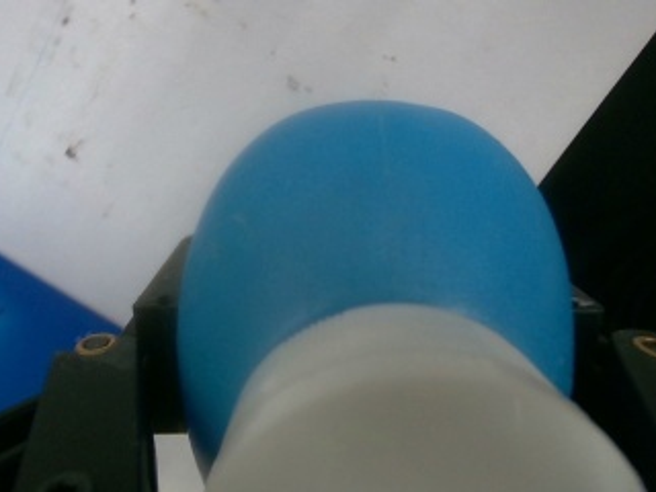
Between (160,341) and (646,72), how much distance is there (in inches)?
17.29

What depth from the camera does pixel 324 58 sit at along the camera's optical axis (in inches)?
10.36

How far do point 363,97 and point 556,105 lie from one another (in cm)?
11.7

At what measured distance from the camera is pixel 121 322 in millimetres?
295

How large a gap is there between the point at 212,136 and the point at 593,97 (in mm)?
233

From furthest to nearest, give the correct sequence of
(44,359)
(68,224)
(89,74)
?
(68,224)
(89,74)
(44,359)

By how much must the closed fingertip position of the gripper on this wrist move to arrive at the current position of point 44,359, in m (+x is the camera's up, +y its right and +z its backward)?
(-0.054, -0.156, -0.116)

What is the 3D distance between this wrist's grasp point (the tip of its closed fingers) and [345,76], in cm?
18.7

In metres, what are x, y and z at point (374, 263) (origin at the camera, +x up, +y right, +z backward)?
(-0.003, 0.008, -0.079)

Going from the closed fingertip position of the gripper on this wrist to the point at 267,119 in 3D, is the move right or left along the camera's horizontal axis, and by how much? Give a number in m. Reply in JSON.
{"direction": "left", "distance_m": 0.040}

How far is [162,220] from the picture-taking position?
280mm

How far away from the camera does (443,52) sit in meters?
0.266

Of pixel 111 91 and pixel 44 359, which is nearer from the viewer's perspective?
pixel 44 359

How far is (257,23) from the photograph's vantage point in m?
0.256

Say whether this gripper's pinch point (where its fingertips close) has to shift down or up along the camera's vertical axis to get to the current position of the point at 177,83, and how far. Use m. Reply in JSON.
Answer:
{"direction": "up", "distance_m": 0.105}

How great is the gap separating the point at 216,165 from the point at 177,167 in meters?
0.025

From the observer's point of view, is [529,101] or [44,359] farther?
[529,101]

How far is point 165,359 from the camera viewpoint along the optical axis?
92 mm

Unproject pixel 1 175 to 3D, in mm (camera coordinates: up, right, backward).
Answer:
(45, -207, -268)

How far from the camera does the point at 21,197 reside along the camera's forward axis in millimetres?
272

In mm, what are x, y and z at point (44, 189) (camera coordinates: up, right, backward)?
(36, -181, -272)

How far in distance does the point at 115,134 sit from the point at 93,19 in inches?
2.59

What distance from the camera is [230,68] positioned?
0.261 m

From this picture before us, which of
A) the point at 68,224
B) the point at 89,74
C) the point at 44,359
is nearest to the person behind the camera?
the point at 44,359

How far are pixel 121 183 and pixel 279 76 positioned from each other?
0.390 feet

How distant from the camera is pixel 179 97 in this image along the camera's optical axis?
0.864ft
